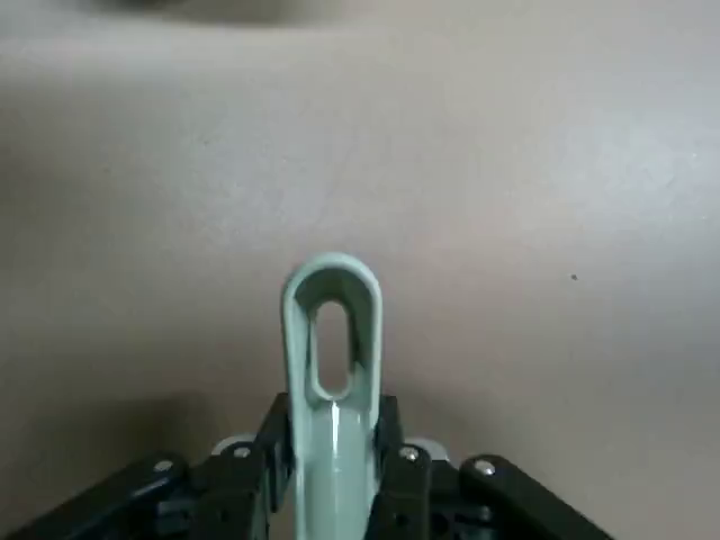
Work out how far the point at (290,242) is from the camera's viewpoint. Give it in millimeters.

approximately 249 millimeters

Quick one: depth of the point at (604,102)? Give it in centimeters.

approximately 27.8 centimeters

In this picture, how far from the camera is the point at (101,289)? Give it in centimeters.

approximately 23.7 centimeters

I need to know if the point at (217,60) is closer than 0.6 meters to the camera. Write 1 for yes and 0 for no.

1

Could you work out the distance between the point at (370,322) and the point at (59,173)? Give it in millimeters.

approximately 217 millimeters

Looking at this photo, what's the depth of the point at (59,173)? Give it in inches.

approximately 9.7 inches

